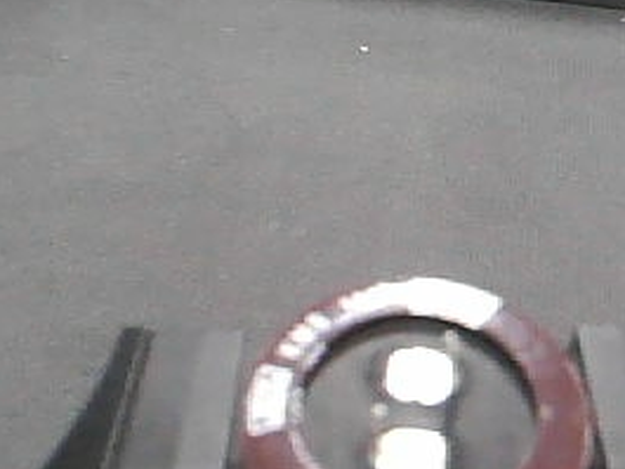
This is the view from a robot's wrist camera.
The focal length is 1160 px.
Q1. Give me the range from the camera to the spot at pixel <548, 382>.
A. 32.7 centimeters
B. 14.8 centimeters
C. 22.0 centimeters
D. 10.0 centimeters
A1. D

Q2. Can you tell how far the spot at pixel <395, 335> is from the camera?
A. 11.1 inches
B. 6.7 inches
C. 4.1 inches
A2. C

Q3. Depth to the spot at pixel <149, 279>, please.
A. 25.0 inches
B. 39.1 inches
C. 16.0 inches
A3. A

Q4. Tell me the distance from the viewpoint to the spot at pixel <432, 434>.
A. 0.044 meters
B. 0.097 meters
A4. B

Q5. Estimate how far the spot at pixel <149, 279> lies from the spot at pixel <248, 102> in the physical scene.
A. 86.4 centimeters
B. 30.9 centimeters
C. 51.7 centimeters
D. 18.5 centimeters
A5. D

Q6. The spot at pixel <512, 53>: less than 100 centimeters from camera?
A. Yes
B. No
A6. A

